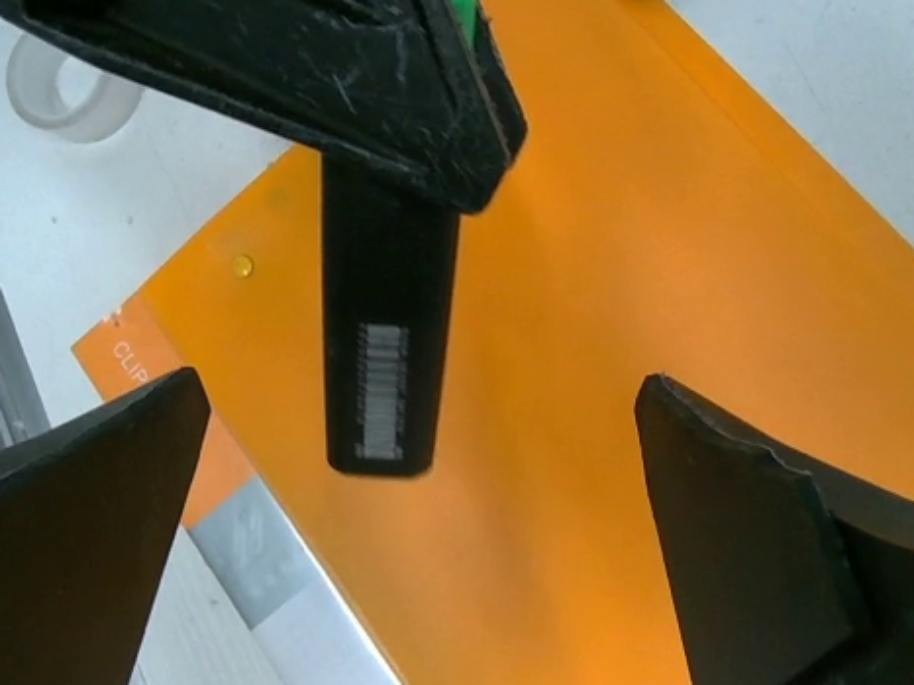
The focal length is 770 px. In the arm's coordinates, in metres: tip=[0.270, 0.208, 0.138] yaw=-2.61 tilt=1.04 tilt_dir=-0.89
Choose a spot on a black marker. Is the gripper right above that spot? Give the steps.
Black marker: at (387, 328)
Where the gripper would land: (423, 393)
Offset right in the image ≈ -0.005 m
Offset up in the image ≈ 0.012 m
Image right, in the arm's axes = (cos(yaw), sin(yaw)) = (cos(-2.61), sin(-2.61)) = (-0.862, -0.507)
Image up, in the arm's axes = (-sin(yaw), cos(yaw)) = (0.507, -0.862)
Move = offset right × image right + offset up × image up = -0.005 × (-0.862, -0.507) + 0.012 × (0.507, -0.862) = (0.010, -0.008) m
New position = tip + move = (0.270, 0.208) + (0.010, -0.008) = (0.280, 0.200) m
Length of the move = √(0.010² + (-0.008)²) = 0.013 m
Lined up (within 0.02 m)? 0.013 < 0.02, so yes
